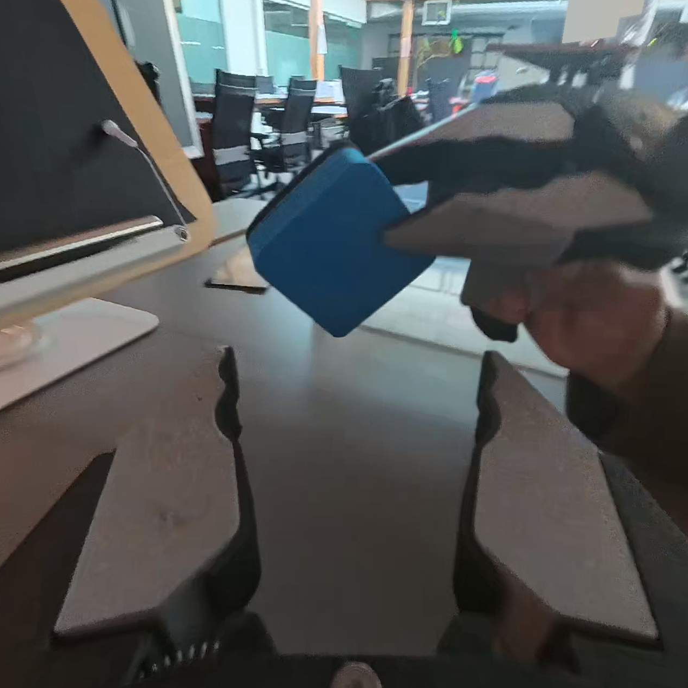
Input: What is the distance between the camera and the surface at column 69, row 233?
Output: 0.298 m
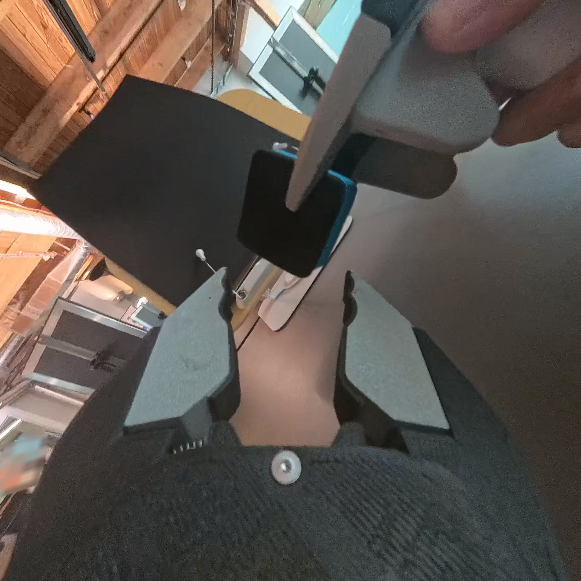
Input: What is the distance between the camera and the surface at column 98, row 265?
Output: 3.131 m
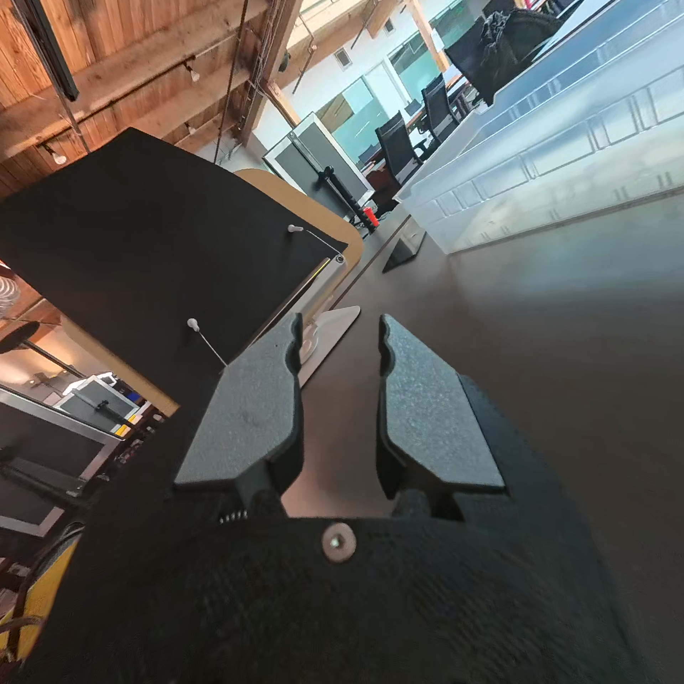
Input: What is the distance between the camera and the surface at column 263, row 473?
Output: 0.066 m
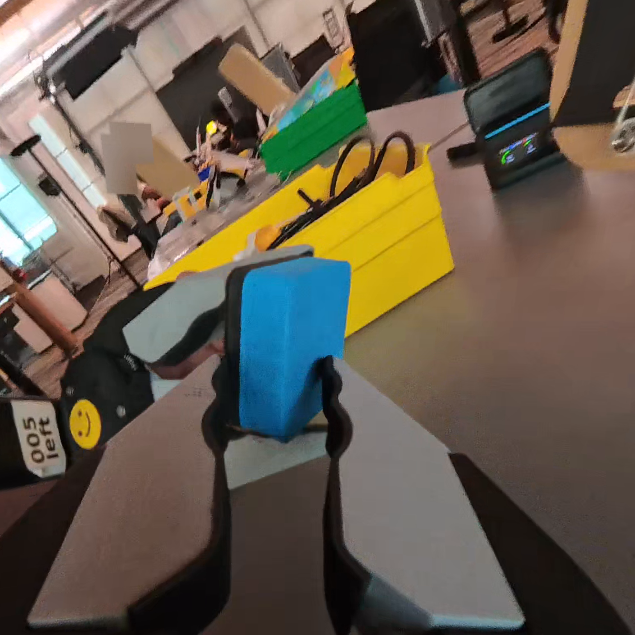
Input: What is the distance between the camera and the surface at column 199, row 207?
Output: 1.883 m
